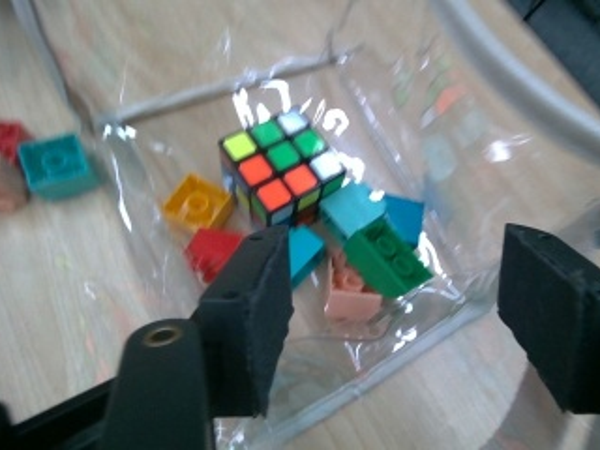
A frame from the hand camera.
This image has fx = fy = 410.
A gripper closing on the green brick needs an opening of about 4.5 centimeters.
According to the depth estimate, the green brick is 24.5 centimeters from the camera.
